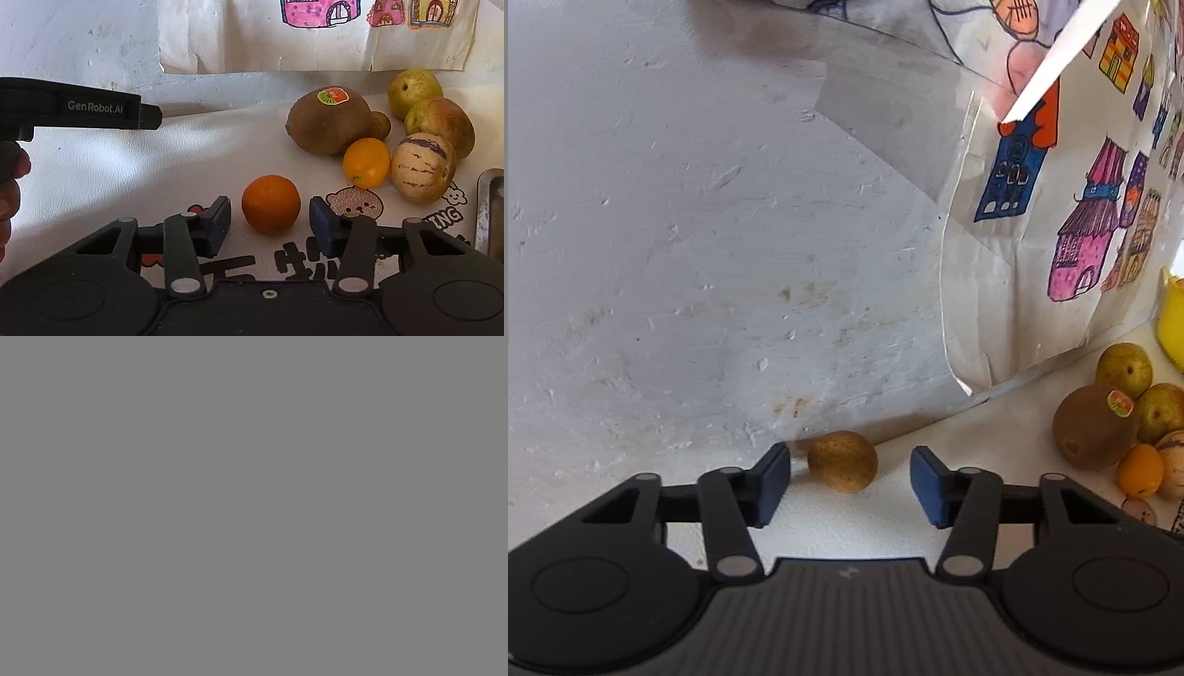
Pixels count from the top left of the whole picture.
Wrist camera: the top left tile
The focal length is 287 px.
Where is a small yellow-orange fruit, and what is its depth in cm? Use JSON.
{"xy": [367, 162], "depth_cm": 17.8}
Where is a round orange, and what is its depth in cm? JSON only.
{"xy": [270, 203], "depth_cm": 14.7}
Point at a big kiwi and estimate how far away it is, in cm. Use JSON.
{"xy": [328, 123], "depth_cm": 19.0}
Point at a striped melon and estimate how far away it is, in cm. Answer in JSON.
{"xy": [424, 166], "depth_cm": 15.6}
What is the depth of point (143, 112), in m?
0.14
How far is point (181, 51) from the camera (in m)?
0.20
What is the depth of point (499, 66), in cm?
33.9
